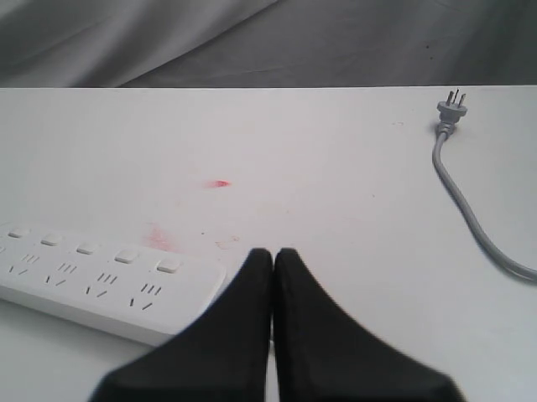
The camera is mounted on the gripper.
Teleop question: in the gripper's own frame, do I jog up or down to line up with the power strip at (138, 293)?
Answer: down
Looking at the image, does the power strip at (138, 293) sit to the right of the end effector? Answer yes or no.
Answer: no
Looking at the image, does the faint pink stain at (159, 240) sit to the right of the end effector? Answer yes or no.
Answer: no
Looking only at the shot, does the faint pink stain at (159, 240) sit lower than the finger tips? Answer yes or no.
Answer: no
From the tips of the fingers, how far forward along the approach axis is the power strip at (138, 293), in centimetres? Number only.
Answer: 16.5
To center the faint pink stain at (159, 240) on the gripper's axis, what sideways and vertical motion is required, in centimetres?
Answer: left 10.4, then down 12.0
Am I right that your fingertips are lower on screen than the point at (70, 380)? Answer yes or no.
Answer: no
